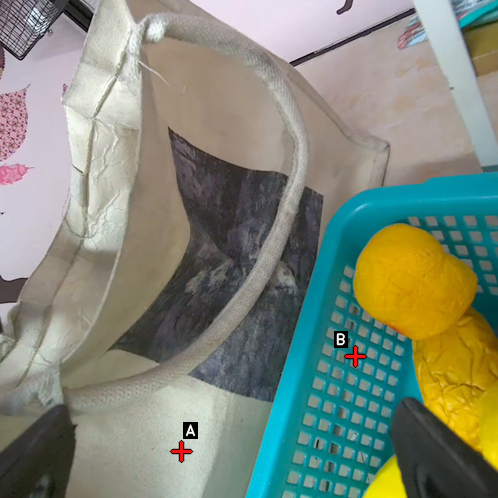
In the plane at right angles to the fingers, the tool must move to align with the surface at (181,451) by 0.03 metres to the left and 0.14 metres down.
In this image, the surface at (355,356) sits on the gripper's right.
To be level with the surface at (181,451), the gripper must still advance 0.08 metres.
